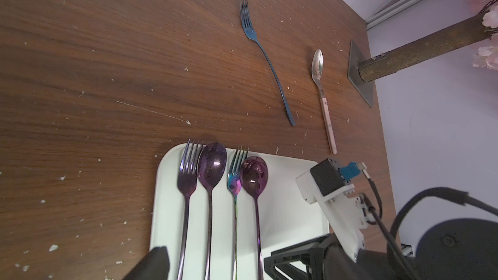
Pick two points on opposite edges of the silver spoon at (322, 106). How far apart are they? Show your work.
Real size ≈ 20.9 cm
Edges: (315, 52), (328, 143)
Apparent size = √((328 − 315)² + (143 − 52)²) = 92 px
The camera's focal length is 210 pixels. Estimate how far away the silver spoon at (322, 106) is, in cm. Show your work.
Distance from the camera = focal length × real size ÷ apparent size = 210 × 20.9 ÷ 92 = 47.7 cm
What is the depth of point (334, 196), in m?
0.226
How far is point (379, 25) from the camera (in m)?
0.829
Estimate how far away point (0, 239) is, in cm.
16.3
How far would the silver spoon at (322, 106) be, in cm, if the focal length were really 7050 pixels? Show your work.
Distance from the camera = focal length × real size ÷ apparent size = 7050 × 20.9 ÷ 92 = 1601.6 cm
